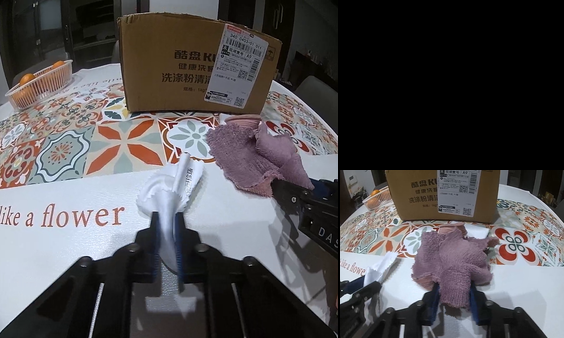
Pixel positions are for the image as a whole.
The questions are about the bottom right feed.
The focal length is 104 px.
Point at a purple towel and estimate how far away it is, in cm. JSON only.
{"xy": [450, 263], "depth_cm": 10.5}
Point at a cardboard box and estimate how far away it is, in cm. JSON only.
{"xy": [422, 191], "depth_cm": 16.8}
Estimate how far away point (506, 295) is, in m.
0.116
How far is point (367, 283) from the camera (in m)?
0.114
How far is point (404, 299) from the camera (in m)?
0.120
